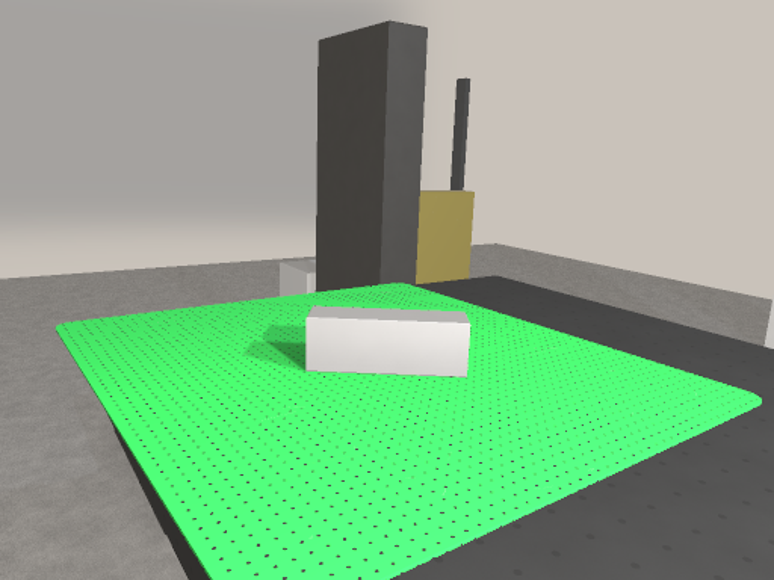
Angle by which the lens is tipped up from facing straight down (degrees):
77°
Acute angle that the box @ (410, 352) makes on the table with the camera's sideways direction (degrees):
1°
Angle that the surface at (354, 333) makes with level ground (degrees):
90°
